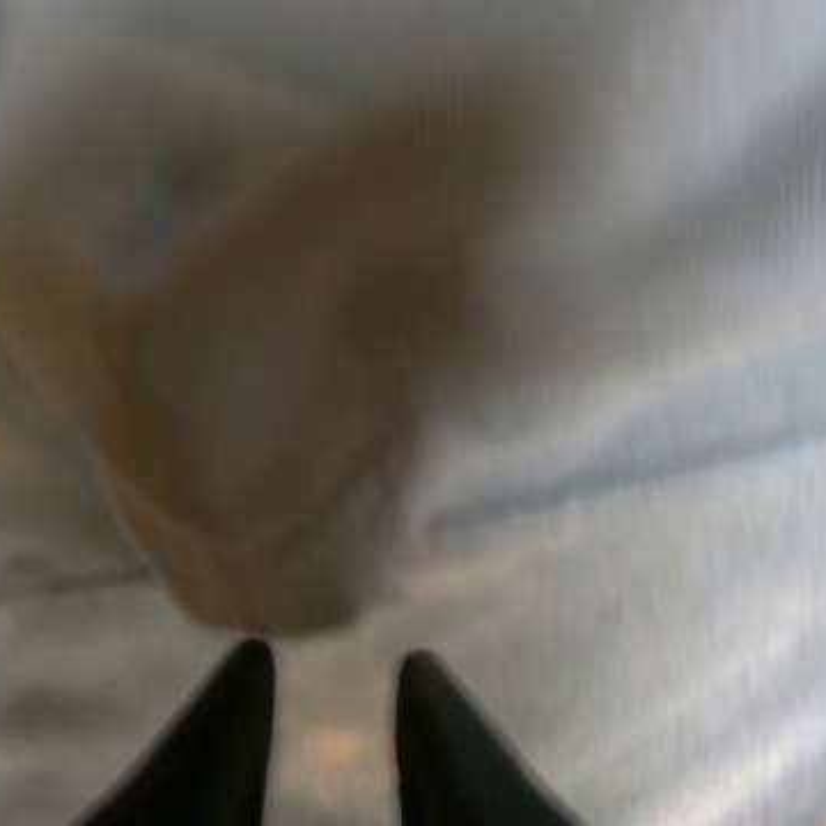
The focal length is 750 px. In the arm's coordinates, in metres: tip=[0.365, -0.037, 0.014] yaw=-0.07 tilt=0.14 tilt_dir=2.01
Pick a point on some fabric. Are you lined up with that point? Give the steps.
Fabric: pixel (721, 526)
Where the gripper would land: (344, 594)
Gap right in the picture ~ 0.054 m
Gap up in the picture ~ 0.013 m
Picture right, in the arm's axes = (cos(yaw), sin(yaw)) = (cos(-0.07), sin(-0.07)) = (0.998, -0.070)
Picture up, in the arm's axes = (-sin(yaw), cos(yaw)) = (0.070, 0.998)
Move = gap right * picture right + gap up * picture up = 0.054 * (0.998, -0.070) + 0.013 * (0.070, 0.998) = (0.055, 0.009) m
Target = tip + move = (0.365, -0.037) + (0.055, 0.009) = (0.420, -0.028) m
Length of the move = sqrt(0.055**2 + 0.009**2) = 0.056 m
Lined up (within 0.02 m)? 0.056 >= 0.02, so no
